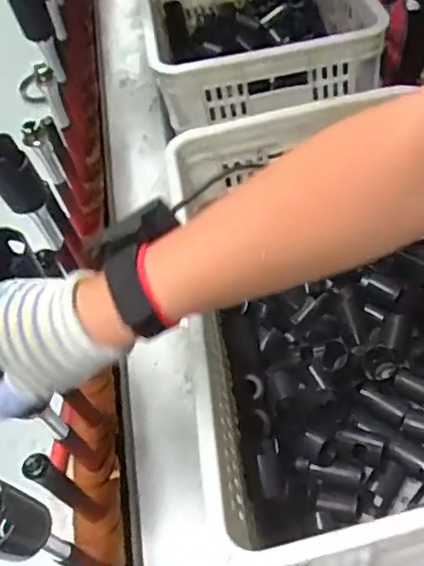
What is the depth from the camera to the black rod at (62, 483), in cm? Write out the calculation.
Opposite edges: (25, 459), (105, 513)
True size across the view ≈ 8.2 cm
Apparent size = √((105 - 25)² + (513 - 459)²) = 97 px
Focal length ≈ 570 px
Depth = focal length · true size / apparent size = 570 · 8.2 / 97 = 48.2 cm
